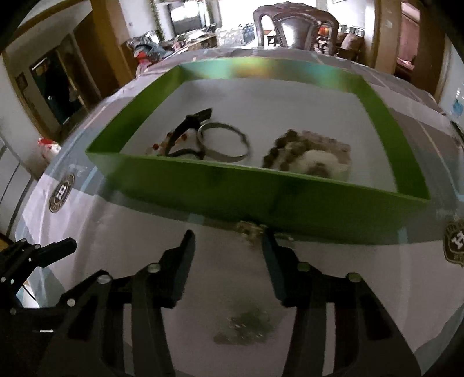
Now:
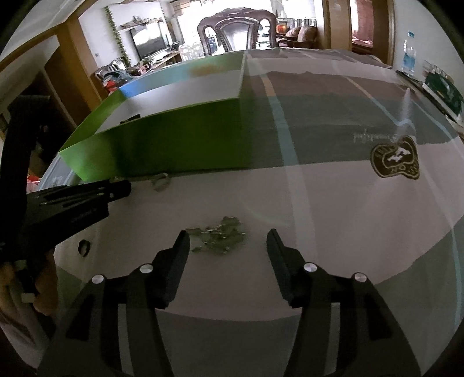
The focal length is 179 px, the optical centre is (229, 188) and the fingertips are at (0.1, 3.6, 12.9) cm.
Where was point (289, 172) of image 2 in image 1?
[401, 251]
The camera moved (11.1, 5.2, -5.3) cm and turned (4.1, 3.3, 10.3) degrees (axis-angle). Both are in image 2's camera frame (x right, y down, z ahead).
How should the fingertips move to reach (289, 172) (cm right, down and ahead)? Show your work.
In image 1: (401, 251)
Lens distortion: too large to triangulate
Depth ≈ 15.7 cm
Right of the camera ≈ 5.5 cm
Down from the camera ≈ -1.4 cm
From the fingertips = (right, down, depth) - fingertips = (5.5, -1.4, 15.7) - (0.1, 3.6, 12.9) = (5.4, -5.0, 2.8) cm
Between the fingers? no
